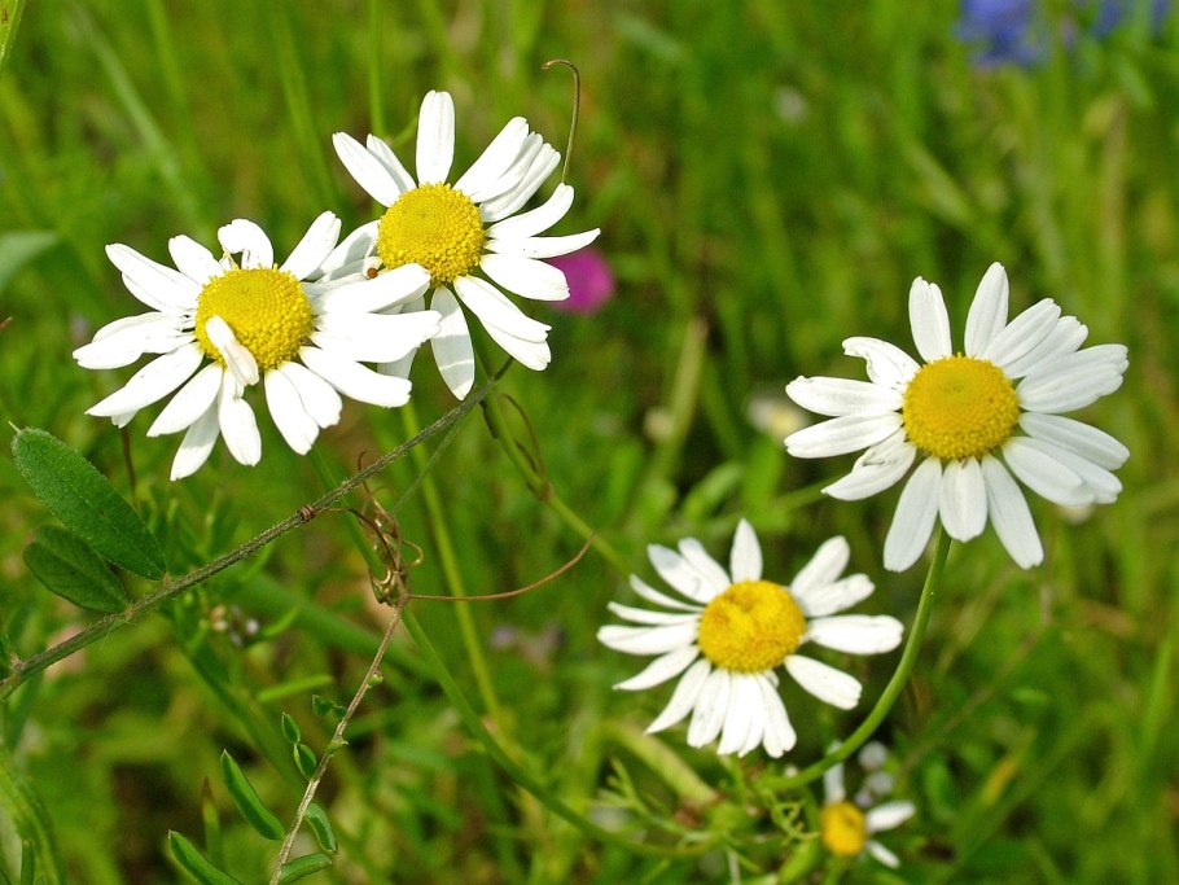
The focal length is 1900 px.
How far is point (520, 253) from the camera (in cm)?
16.4
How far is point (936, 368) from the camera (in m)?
0.16
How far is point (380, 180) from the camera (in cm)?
16.9
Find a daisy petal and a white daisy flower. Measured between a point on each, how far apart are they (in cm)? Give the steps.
Daisy petal: pixel (842, 397), depth ≈ 16.0 cm
White daisy flower: pixel (253, 340), depth ≈ 15.3 cm
Difference across the image ≈ 4.8 cm
Depth difference = 16.0 - 15.3 = 0.7 cm
Total distance = sqrt(difference across the image^2 + depth difference^2) = sqrt(4.8^2 + 0.7^2) = 4.9 cm
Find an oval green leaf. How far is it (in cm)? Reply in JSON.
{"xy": [87, 502], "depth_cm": 15.0}
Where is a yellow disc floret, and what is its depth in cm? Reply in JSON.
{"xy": [959, 407], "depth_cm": 15.5}
